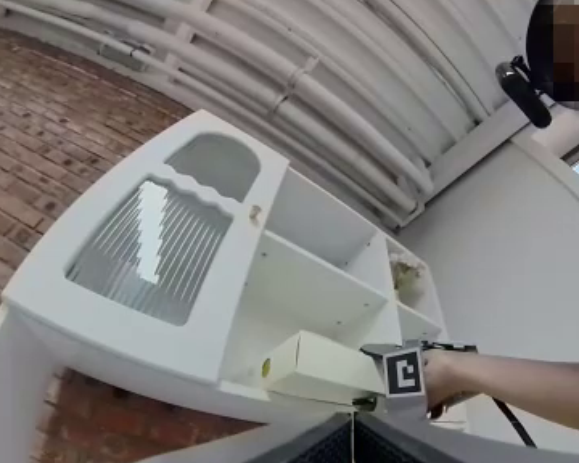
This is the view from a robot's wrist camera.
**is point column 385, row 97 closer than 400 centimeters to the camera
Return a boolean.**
true

